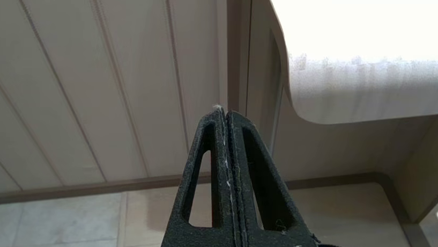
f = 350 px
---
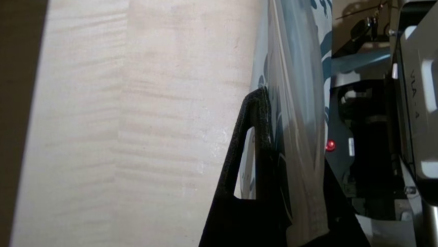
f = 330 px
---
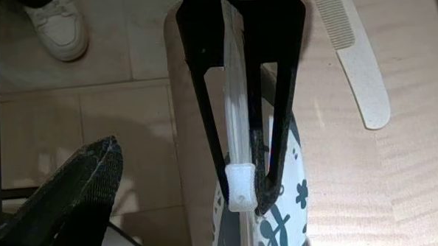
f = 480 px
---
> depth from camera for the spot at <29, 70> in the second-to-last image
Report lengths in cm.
30.8 centimeters
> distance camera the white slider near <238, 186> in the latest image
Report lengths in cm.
11.9 centimeters
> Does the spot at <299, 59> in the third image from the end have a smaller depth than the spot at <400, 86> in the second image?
Yes
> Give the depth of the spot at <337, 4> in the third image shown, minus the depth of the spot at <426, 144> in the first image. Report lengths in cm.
-61.8 centimeters
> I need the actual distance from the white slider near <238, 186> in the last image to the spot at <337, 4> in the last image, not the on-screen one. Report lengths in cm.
28.3 centimeters
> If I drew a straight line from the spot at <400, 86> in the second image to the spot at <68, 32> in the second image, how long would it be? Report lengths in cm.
40.5 centimeters
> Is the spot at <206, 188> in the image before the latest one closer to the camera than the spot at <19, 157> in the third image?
Yes
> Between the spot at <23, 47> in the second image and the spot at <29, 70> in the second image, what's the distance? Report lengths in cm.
2.6 centimeters
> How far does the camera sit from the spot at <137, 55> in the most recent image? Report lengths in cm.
121.9 centimeters
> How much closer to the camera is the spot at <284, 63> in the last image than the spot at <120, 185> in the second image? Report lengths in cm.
12.5 centimeters
